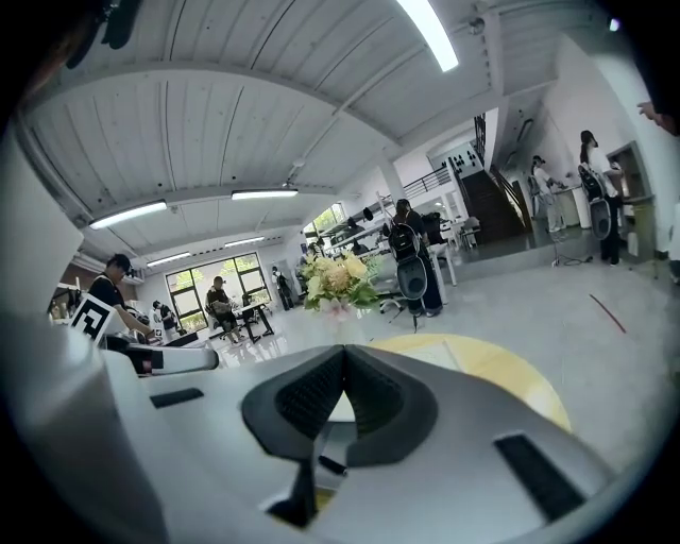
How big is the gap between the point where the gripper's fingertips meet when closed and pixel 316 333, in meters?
2.79

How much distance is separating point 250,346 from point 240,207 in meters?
2.94

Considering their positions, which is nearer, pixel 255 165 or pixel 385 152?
pixel 255 165

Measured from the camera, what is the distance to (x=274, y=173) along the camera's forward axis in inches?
97.37

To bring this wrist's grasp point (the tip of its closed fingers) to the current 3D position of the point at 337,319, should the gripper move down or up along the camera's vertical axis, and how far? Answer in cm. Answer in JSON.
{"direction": "down", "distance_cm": 4.4}

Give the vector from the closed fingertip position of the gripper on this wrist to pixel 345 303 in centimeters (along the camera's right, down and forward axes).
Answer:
(0.8, 1.6, 19.4)

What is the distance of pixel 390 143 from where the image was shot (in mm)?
2540

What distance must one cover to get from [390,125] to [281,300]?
16.686 ft

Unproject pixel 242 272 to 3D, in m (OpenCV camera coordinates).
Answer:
(-3.168, 0.160, 4.439)

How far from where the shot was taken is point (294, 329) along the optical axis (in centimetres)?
307.5

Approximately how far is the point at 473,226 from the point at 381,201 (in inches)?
103.30

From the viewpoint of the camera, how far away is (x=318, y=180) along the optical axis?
3207 millimetres

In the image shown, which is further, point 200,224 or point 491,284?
point 200,224

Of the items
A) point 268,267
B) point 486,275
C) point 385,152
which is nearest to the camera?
point 486,275

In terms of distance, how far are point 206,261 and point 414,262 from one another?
5553 millimetres

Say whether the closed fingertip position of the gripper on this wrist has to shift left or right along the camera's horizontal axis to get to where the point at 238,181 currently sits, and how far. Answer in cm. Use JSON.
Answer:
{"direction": "left", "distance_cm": 180.8}

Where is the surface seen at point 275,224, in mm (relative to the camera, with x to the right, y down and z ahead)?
(-2081, -1272, 4464)

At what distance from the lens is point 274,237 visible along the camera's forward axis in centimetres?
492.2

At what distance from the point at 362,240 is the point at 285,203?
2138mm

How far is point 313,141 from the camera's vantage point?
2.04 meters

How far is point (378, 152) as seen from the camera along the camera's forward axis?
277.3 cm

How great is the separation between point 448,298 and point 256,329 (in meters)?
4.21

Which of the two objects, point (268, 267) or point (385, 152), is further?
point (268, 267)

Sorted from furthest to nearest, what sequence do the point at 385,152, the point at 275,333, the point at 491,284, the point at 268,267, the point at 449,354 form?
the point at 268,267 > the point at 275,333 > the point at 385,152 > the point at 491,284 > the point at 449,354

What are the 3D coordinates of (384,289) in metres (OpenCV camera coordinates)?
(0.647, 0.373, 2.631)

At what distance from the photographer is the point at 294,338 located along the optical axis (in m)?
2.66

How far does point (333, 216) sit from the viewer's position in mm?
5063
